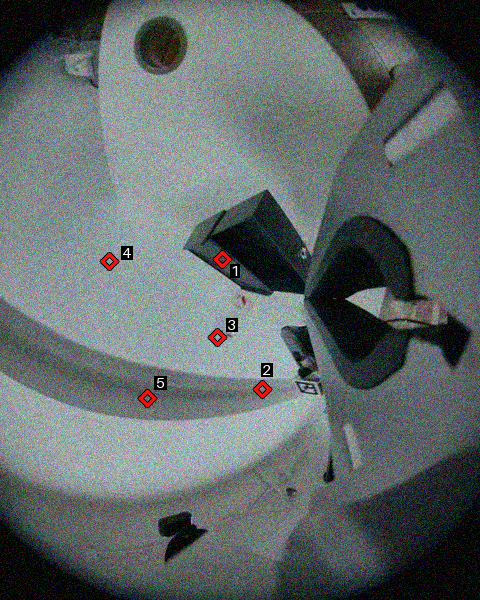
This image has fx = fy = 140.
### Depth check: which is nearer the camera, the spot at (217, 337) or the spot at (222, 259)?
the spot at (222, 259)

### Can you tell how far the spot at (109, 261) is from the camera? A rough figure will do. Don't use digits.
three hundred eighty-one millimetres

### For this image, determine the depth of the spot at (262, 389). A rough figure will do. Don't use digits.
one thousand seventy-eight millimetres

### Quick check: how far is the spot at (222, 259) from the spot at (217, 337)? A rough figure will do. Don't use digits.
four hundred ninety-one millimetres

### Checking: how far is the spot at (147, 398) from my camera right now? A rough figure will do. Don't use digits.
four hundred ninety-six millimetres

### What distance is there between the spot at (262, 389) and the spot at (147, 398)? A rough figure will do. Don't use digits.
nine hundred twelve millimetres

